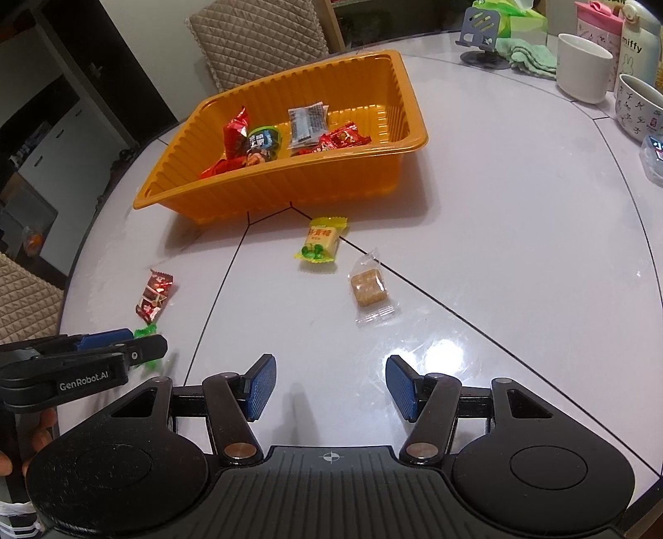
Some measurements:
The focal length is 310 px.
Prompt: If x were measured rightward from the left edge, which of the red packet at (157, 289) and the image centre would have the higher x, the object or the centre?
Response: The centre.

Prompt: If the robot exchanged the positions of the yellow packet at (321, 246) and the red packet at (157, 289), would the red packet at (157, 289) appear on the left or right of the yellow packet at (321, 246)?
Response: Right.

